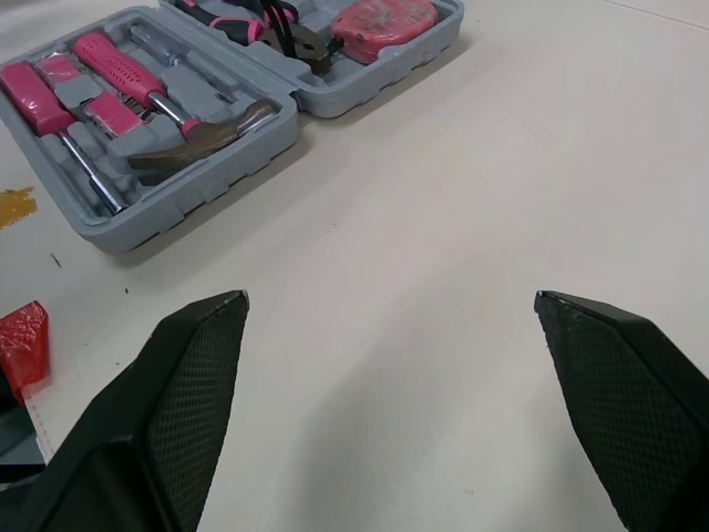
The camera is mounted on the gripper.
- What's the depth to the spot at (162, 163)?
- Its depth is about 0.201 m.
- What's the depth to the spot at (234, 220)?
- Its depth is about 0.194 m.
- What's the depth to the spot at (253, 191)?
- Its depth is about 0.203 m.
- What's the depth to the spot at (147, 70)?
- Its depth is about 0.264 m.
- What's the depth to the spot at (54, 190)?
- Its depth is about 0.202 m.
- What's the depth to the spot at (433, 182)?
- Its depth is about 0.193 m.
